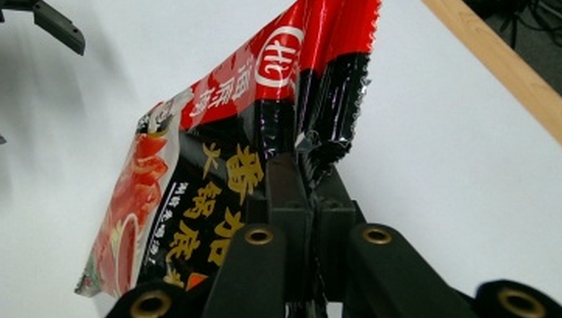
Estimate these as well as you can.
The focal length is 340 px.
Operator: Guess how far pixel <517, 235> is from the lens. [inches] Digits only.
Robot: 10.8
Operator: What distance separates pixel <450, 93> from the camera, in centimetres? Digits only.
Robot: 33.2
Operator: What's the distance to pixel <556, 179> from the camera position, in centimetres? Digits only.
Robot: 30.1
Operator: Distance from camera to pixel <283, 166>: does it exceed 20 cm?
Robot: No
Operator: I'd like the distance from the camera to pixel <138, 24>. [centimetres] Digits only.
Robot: 32.9
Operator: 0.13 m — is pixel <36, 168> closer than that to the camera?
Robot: No
